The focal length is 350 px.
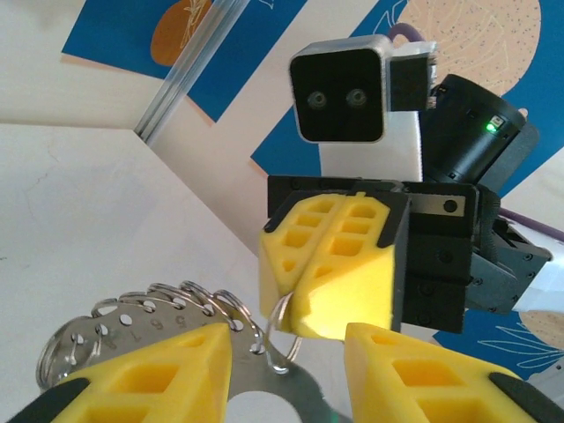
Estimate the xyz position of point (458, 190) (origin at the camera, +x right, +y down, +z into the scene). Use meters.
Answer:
(0.082, -0.009, 0.161)

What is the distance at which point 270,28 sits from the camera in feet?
2.33

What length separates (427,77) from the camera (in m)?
0.15

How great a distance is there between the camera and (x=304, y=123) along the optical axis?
168mm

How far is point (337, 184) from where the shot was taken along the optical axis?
0.17 metres

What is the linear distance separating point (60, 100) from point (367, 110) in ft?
2.03

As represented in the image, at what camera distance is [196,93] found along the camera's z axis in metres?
0.78

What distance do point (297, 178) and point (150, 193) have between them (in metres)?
0.53

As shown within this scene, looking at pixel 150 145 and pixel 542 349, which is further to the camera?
pixel 150 145

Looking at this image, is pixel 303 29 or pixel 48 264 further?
pixel 303 29

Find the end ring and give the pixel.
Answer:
(284, 319)

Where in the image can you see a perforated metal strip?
(97, 339)

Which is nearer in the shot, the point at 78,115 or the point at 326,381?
the point at 326,381

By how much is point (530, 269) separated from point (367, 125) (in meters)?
0.18

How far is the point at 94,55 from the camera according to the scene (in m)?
0.57

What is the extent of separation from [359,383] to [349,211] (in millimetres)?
72

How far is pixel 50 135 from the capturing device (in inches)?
22.37

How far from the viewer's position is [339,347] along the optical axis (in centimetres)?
69.0

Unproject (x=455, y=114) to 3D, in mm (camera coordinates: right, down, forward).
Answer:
(106, -59, 211)
